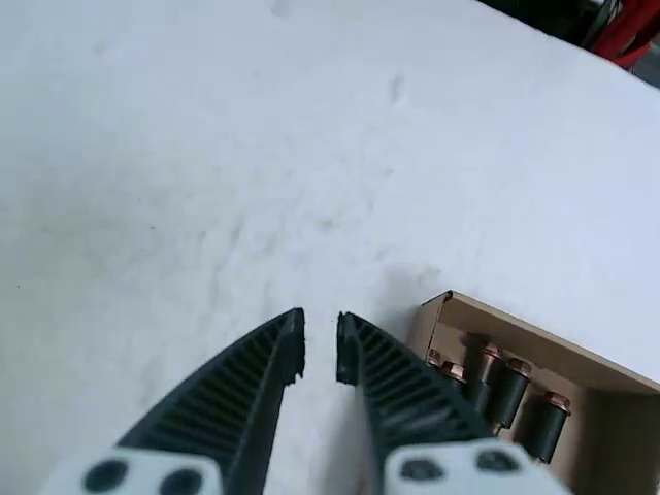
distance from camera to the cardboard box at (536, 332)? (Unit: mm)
approximately 275mm
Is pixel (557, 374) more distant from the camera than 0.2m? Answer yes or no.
yes
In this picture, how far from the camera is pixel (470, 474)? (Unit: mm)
approximately 72mm
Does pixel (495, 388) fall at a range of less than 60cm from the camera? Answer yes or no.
yes
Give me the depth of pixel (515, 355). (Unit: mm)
approximately 323mm
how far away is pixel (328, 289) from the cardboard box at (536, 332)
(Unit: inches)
approximately 5.2in
